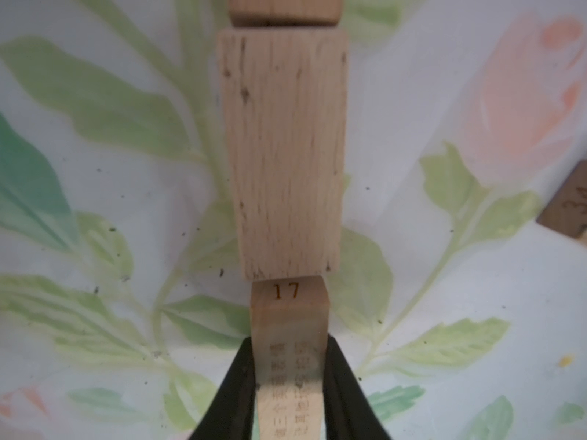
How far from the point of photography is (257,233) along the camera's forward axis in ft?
0.222

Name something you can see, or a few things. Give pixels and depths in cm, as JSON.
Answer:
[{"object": "pale wood block", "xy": [290, 305], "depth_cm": 7.3}]

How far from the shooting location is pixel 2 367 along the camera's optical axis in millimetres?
92

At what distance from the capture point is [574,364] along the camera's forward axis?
130 mm

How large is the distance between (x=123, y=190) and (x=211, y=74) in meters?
0.042

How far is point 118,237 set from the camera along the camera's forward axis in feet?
0.259

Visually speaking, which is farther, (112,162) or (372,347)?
(372,347)

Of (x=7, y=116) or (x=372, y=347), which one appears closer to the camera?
(x=7, y=116)

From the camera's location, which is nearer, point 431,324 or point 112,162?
point 112,162

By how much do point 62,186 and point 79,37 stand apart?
0.039 meters

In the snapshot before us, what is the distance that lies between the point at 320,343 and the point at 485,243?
0.241 ft

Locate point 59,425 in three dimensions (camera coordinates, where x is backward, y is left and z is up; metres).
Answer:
(-0.106, 0.099, -0.081)

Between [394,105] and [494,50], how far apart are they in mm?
32

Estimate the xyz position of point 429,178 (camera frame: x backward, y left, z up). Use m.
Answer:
(-0.084, -0.046, 0.013)

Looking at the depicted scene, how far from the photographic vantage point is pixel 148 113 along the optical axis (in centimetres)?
6.7

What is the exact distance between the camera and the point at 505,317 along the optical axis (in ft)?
0.367

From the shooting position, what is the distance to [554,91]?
78 mm

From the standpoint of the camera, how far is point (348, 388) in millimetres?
68
